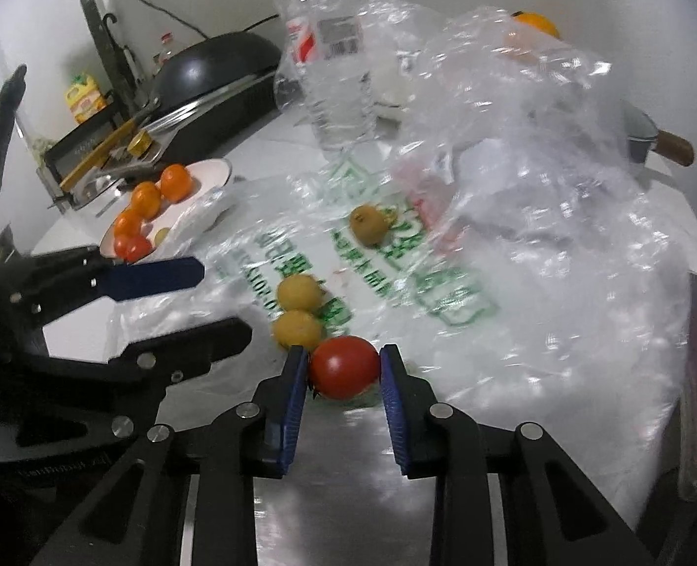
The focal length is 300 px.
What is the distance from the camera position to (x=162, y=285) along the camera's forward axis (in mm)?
137

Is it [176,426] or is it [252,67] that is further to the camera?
[252,67]

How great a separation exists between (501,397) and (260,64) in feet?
1.89

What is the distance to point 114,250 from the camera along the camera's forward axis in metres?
0.24

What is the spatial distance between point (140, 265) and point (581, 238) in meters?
0.21

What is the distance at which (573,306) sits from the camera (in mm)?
118

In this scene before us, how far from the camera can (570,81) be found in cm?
9.1

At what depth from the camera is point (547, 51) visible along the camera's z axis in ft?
0.31

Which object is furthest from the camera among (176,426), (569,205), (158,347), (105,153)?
(105,153)

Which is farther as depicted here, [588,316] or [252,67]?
[252,67]

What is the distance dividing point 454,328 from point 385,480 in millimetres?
82

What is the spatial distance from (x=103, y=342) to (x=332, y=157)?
0.942 ft

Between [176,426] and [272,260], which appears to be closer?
[176,426]

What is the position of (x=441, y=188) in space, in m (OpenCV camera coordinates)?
(0.053, -0.053, 0.161)

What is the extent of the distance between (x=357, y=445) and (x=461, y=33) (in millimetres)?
243

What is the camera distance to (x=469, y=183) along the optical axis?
0.495 feet

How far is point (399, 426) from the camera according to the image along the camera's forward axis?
0.08m

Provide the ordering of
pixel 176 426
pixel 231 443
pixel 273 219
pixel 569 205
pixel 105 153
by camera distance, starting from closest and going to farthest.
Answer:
1. pixel 231 443
2. pixel 569 205
3. pixel 176 426
4. pixel 273 219
5. pixel 105 153

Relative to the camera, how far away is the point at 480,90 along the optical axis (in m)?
0.14

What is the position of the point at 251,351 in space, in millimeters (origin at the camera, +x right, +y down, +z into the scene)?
(-56, 40, 166)

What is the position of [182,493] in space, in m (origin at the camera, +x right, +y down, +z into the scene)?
(-0.042, 0.054, 0.054)

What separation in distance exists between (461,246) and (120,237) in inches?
12.07

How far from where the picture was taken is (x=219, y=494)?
4.7 cm
